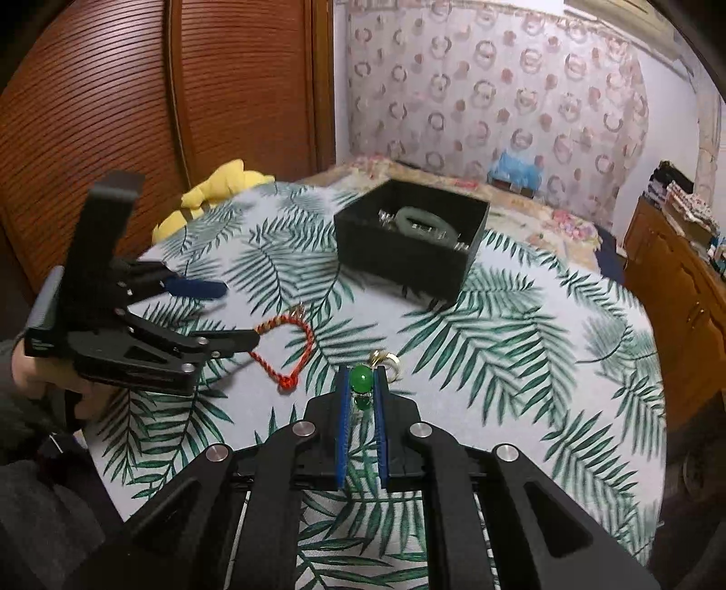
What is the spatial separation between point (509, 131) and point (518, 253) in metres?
1.827

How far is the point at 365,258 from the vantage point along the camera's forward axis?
0.264 m

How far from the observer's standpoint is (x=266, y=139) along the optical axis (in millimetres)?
1002

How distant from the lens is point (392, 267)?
9.96 inches

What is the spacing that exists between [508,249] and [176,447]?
0.392 m

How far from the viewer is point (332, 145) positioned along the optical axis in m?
2.137

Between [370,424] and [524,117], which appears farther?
[524,117]

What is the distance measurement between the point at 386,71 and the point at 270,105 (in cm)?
125.2

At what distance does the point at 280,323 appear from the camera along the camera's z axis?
0.763ft

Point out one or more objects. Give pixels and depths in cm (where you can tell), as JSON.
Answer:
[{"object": "pale green bangle", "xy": [422, 225]}, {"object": "green bead charm", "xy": [361, 379], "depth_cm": 11.6}]

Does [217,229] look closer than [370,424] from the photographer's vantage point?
No

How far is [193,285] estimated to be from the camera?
0.213m

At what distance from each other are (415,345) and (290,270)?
6.02 inches

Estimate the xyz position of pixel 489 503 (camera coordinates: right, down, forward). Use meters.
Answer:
(0.035, 0.054, 0.057)

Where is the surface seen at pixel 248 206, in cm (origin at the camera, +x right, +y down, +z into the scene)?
(-18.7, -16.5, 41.5)

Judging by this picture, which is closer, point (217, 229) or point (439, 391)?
point (439, 391)

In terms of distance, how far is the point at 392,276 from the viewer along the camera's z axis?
261 mm

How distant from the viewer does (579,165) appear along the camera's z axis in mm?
1282
